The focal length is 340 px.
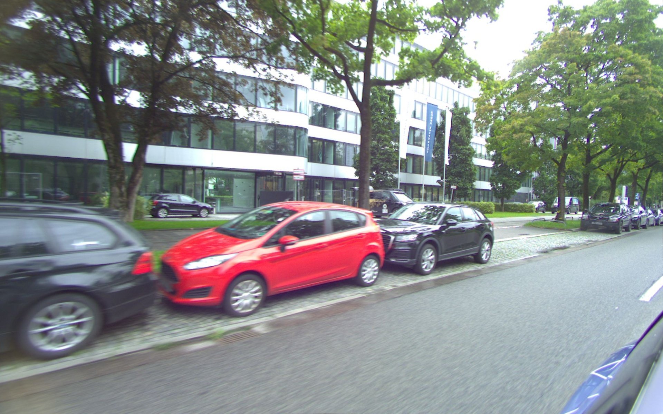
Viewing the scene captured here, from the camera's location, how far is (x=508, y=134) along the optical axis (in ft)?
65.4

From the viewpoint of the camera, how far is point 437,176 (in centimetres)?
4401

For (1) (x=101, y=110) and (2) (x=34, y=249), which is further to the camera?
(1) (x=101, y=110)

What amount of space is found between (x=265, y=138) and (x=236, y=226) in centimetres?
2586

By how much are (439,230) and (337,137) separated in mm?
26169

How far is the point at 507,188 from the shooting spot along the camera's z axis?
46.6m

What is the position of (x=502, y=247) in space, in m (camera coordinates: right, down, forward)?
(5.89, 1.44, 11.54)

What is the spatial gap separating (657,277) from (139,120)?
1639 cm

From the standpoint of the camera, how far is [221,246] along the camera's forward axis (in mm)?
4572

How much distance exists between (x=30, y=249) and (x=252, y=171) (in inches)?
982

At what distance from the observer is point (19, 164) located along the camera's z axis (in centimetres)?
1846

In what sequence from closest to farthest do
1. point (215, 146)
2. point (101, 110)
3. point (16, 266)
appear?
point (16, 266) → point (101, 110) → point (215, 146)

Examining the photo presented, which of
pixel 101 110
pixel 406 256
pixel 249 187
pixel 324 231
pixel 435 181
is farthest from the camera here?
pixel 435 181

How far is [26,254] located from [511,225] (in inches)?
841

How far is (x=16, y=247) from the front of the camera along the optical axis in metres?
3.69

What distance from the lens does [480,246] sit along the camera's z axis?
28.4 ft

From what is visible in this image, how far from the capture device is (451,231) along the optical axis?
7.83 metres

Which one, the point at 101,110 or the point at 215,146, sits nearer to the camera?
the point at 101,110

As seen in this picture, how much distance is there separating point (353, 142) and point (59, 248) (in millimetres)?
32123

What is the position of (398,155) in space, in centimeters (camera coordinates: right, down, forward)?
(622, -403, 2984)

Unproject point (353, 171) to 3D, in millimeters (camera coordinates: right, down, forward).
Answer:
(2640, -3043, 34361)

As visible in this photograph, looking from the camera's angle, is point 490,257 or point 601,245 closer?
point 490,257

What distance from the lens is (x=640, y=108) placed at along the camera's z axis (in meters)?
17.8
